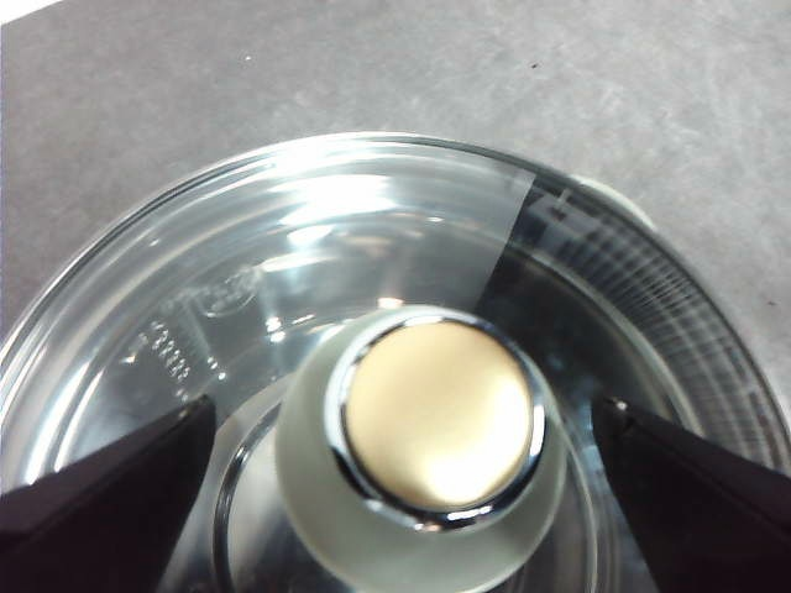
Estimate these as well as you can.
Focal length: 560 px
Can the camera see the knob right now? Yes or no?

Yes.

